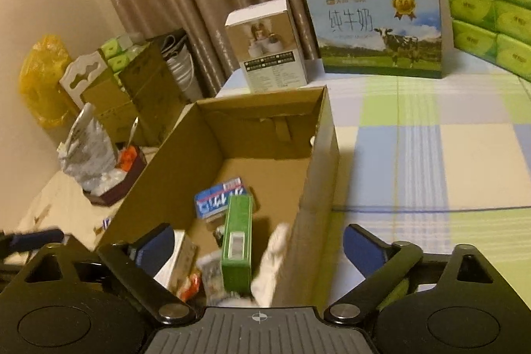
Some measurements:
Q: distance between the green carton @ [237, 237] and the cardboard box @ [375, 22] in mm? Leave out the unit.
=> 473
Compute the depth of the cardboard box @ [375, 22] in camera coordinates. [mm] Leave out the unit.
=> 498
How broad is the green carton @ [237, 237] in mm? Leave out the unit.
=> 30
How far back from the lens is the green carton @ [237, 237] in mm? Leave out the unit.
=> 312
